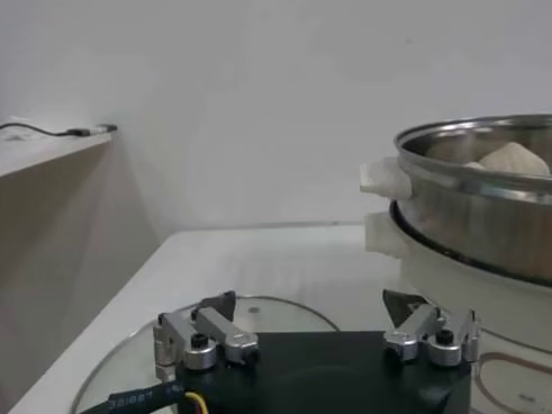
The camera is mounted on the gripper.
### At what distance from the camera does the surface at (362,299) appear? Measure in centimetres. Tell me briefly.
From the viewpoint of this photo, the surface at (362,299) is 49.5 cm away.

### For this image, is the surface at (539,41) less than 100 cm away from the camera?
Yep

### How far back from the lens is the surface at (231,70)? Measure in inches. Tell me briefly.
The z-distance from the camera to the surface at (231,70) is 26.1 in.

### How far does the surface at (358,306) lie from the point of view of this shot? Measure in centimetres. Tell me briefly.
The surface at (358,306) sits 48.0 cm from the camera.

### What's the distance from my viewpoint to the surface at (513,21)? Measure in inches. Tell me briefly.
The surface at (513,21) has a depth from the camera of 22.7 in.

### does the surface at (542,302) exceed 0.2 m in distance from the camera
Yep

